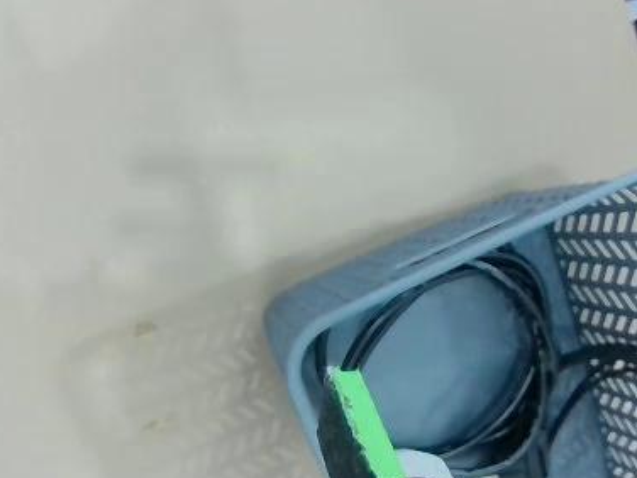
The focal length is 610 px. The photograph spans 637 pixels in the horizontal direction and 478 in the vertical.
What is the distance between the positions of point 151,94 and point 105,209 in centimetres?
7.1

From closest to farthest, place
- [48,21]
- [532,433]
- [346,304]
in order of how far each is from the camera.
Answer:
1. [346,304]
2. [48,21]
3. [532,433]

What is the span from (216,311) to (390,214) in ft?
0.386

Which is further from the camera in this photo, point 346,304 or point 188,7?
point 188,7

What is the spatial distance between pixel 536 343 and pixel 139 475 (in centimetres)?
27.0

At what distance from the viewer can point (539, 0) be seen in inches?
14.61

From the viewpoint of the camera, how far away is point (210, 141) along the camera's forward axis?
1.131 ft

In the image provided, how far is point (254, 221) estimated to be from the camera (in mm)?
352

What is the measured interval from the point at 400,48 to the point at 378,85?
0.028 m

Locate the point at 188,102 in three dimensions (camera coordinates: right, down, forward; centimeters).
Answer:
(-7.5, -7.8, 34.1)

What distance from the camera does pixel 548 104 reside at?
377mm

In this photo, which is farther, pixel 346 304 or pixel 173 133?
pixel 173 133

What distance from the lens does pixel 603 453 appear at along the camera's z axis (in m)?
0.409

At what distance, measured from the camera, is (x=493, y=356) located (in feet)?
1.286

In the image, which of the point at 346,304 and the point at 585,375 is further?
the point at 585,375

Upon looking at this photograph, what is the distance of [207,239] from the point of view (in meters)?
0.348

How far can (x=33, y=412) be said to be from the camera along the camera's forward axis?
337mm

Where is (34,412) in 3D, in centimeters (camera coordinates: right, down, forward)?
(-17.3, 10.7, 33.8)

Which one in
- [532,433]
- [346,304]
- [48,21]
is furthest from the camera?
[532,433]

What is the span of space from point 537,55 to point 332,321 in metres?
0.243

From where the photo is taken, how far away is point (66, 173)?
13.08 inches

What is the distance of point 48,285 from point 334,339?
6.83 inches

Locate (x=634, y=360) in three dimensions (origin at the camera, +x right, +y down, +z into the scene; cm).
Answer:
(19.5, 7.7, 34.2)
